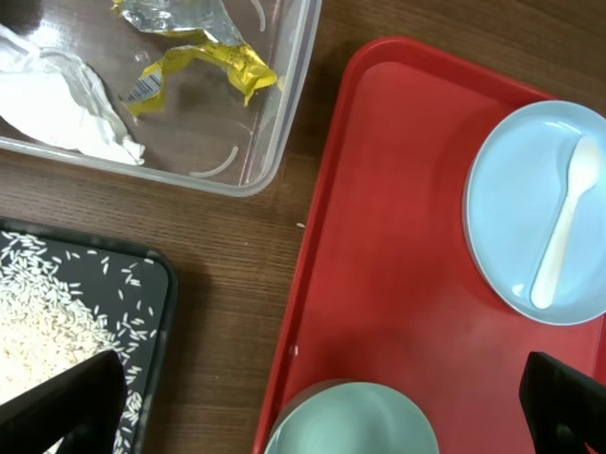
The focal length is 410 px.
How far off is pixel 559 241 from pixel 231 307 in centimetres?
27.7

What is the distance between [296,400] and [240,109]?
207 millimetres

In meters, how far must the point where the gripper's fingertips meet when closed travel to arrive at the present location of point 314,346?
0.21

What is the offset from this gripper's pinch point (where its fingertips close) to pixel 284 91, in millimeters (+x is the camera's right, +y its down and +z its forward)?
(-14, -104, 118)

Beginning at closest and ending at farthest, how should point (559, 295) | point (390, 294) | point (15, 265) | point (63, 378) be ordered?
1. point (63, 378)
2. point (15, 265)
3. point (390, 294)
4. point (559, 295)

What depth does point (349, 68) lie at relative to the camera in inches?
11.78

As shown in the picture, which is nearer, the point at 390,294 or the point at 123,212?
the point at 123,212

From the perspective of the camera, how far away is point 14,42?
26.0 centimetres

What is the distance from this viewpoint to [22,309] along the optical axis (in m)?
0.26

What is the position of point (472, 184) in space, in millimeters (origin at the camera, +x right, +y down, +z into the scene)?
(138, -34, 324)

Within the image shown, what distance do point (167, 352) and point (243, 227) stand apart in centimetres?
9.8

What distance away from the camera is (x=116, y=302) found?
0.27 metres

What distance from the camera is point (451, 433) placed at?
0.32 m

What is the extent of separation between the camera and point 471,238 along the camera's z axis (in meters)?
0.31

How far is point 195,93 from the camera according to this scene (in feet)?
0.96

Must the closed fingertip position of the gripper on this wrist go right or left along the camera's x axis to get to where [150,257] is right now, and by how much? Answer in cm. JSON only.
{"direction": "left", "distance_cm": 10.6}

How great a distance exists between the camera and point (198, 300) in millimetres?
287

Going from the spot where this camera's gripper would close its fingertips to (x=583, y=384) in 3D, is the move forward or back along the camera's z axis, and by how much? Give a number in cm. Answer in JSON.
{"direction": "back", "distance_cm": 2.3}

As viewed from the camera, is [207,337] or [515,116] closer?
[207,337]

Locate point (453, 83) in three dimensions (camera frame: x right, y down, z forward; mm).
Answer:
(125, -118, 331)

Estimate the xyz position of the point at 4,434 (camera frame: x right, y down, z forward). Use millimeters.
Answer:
(-45, 31, 64)

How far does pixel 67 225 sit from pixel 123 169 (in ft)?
0.23

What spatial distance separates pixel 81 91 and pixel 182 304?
14.9 cm

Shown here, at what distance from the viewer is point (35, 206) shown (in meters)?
0.27

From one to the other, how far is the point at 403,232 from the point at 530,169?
0.425 ft

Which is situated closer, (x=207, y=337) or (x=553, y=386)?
(x=553, y=386)

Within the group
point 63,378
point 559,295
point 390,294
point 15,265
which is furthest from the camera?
point 559,295
